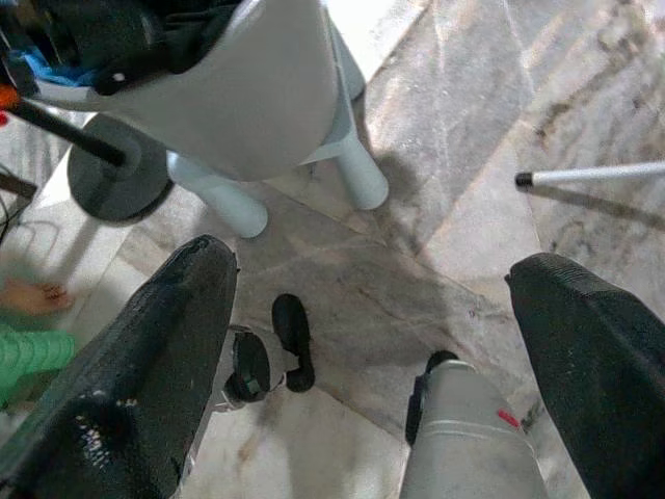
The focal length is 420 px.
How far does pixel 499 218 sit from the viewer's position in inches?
30.19

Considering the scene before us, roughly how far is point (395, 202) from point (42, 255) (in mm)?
816

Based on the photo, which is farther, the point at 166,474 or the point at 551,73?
the point at 551,73

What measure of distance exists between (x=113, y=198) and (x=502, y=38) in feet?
2.879

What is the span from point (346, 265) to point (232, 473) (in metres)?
0.451

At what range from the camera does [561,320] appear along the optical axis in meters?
0.079

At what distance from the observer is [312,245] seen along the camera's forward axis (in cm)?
82.8

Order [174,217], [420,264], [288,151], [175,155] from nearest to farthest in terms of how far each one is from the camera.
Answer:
[288,151] < [175,155] < [420,264] < [174,217]

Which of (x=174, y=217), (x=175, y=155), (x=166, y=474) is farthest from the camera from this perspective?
(x=174, y=217)

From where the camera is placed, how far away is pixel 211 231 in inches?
34.50

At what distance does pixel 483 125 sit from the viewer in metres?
0.802

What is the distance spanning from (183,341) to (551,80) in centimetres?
91.2

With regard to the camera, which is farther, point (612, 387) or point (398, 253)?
point (398, 253)

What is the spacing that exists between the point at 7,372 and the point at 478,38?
3.703 feet

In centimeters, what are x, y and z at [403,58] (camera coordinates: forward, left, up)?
(85.8, -14.6, 39.0)

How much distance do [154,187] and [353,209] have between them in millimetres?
434

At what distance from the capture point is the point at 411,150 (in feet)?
2.694

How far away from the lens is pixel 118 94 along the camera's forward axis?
0.307m

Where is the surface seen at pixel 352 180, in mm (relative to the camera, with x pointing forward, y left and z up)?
(709, -34, 114)

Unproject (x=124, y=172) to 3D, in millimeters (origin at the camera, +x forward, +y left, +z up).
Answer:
(921, 460, 168)

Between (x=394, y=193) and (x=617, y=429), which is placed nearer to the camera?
(x=617, y=429)

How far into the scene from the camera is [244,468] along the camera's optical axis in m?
0.793

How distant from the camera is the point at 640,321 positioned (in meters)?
0.066
